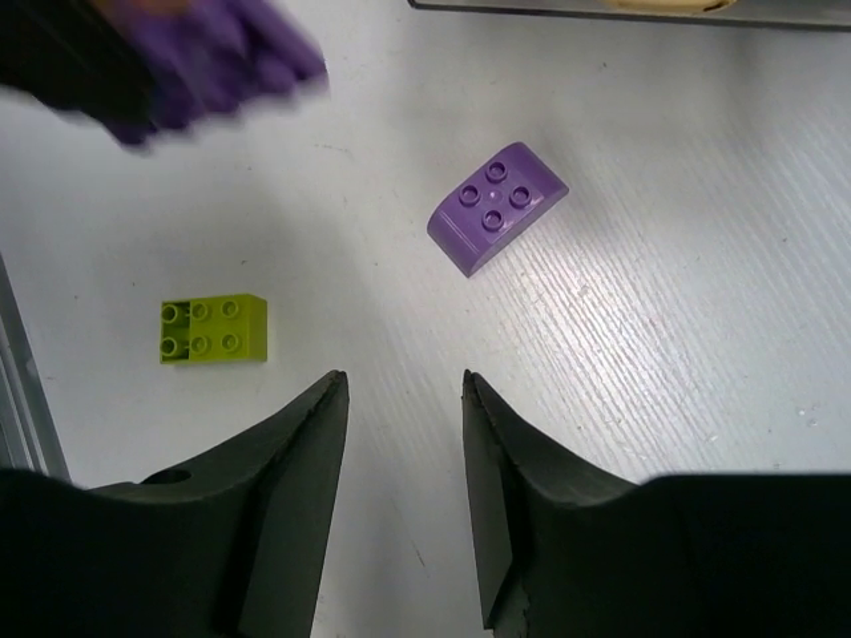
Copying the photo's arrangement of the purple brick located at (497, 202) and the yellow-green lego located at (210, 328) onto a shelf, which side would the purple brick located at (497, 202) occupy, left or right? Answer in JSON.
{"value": "right"}

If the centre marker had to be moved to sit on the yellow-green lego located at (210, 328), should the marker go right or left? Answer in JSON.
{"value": "left"}

